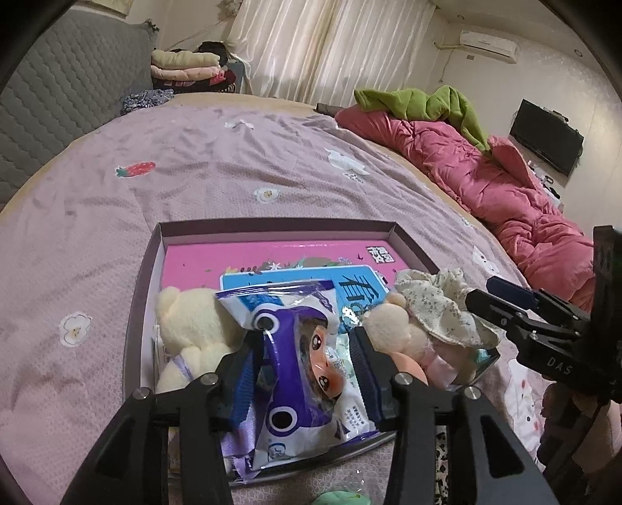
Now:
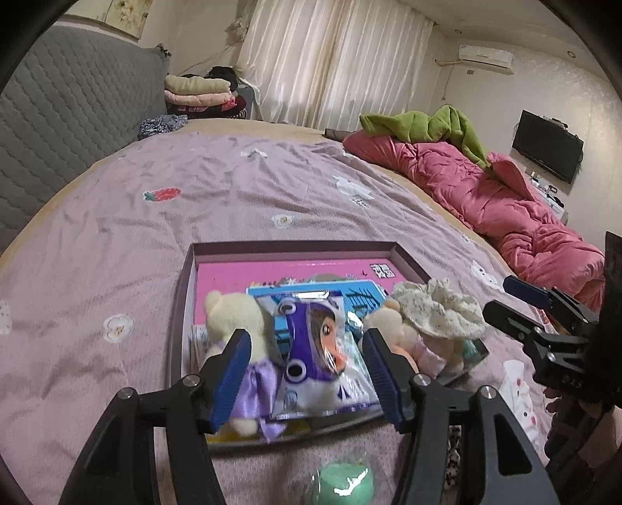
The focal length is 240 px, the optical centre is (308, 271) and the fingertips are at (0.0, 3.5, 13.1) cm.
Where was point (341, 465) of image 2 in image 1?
[335, 493]
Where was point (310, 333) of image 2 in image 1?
[298, 355]
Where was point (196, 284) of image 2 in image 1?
[163, 272]
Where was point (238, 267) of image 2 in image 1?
[213, 250]
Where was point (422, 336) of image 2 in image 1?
[432, 341]
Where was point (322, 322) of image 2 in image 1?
[311, 334]
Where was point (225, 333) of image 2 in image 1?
[183, 345]
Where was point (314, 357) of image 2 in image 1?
[305, 390]
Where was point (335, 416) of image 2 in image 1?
[330, 453]
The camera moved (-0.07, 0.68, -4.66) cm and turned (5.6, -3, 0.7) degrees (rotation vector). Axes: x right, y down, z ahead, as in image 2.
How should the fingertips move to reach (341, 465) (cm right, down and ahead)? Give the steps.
Match in image 1: (335, 493)
Lens distortion: too large to triangulate
Estimated depth: about 13.3 cm
Right of the camera: about 2.4 cm
Down from the camera: about 14.4 cm
From the fingertips = (right, down, depth) - fingertips = (2.4, 14.4, 13.3) - (0.0, 3.5, 13.1) = (2.4, 10.9, 0.2) cm
Between the fingers? no
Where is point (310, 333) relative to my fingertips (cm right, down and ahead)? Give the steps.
Match in image 1: (298, 355)
Lens distortion: small
Without the rotation = (298, 355) rotated by (-5.6, 3, -0.7) degrees = (312, 382)
Shift in y = 382 - 333 = 49 px
Pixels from centre = 382 - 271 = 111 px
Depth = (focal length * move down - pixels from centre * move ahead) / shift = (240 * 0.68 - 111 * (-4.66)) / 49 = (163.2 - (-517.26)) / 49 = 680.46 / 49 = 13.9 cm
Right of the camera = (x - centre x) * depth / focal length = (310 - 308) * 13.9 / 240 = 0.1 cm
Down from the camera = (y - centre y) * depth / focal length = (333 - 271) * 13.9 / 240 = 3.6 cm
From the fingertips = (right, down, depth) - fingertips = (0.1, 3.6, 13.9) - (0.0, 3.5, 13.1) = (0.1, 0.1, 0.8) cm
Between the fingers? maybe
